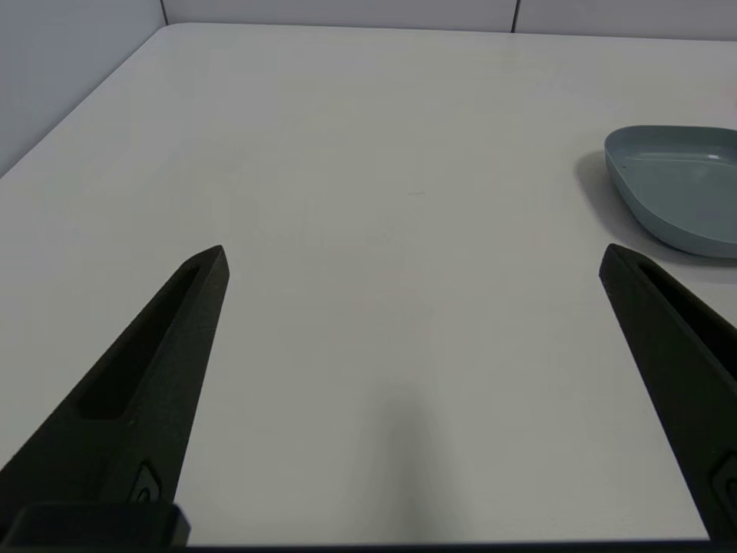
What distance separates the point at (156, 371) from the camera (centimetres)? 8 centimetres
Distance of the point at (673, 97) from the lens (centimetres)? 45 centimetres
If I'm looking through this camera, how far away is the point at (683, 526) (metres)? 0.17 metres
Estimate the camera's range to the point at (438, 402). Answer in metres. 0.21 metres
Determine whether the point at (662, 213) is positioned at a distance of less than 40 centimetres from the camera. Yes
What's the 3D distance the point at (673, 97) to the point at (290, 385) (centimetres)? 45 centimetres
